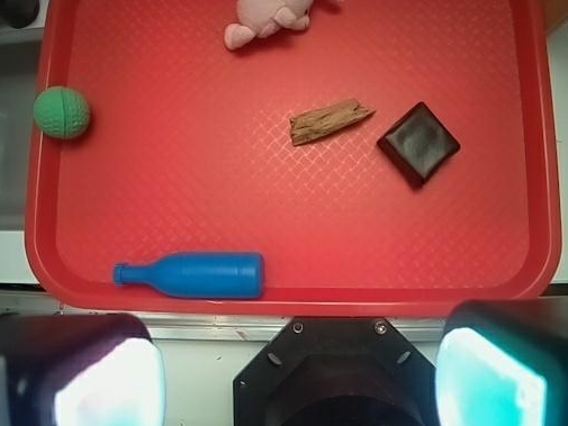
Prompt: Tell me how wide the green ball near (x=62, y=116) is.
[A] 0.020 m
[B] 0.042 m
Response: [B]

